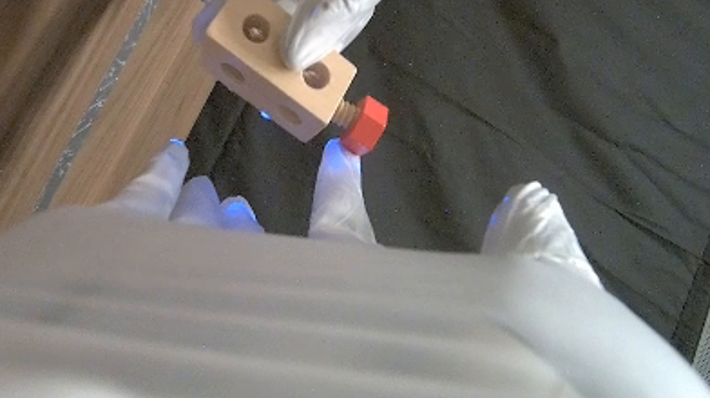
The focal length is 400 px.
More than 100cm between the camera and the surface at [297, 154]?
[A] No
[B] Yes
[A]
What depth does the camera see the block at [278, 60] at?
[A] 16cm
[B] 35cm
[C] 74cm
[A]
depth of the surface at [671, 270]
[A] 45cm
[B] 73cm
[B]
